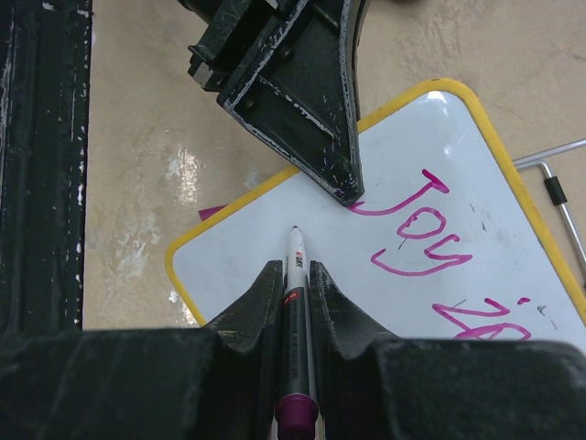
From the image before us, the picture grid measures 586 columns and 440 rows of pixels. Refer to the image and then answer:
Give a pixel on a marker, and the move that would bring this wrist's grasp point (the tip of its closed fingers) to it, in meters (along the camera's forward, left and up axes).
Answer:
(295,249), offset (0.015, 0.001, 0.007)

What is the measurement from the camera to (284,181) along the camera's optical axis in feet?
0.657

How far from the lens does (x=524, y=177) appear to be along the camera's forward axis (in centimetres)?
32.9

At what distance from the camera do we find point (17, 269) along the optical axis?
0.281m

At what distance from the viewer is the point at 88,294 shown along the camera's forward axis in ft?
0.940

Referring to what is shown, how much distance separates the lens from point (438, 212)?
179mm

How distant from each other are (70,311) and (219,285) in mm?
145

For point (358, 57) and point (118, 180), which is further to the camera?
point (358, 57)

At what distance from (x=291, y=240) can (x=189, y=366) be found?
14.8 cm

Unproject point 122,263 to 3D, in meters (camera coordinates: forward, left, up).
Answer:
(0.292, 0.145, -0.031)

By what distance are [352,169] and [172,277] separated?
0.138m

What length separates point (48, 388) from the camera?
0.098ft

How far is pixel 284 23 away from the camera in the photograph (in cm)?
15.4

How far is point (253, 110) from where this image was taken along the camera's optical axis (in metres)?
0.177

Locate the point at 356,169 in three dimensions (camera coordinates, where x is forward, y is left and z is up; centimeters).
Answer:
(17.9, -2.8, 2.8)

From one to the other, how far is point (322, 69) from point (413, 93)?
4.5 cm

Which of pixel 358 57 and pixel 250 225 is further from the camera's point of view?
pixel 358 57
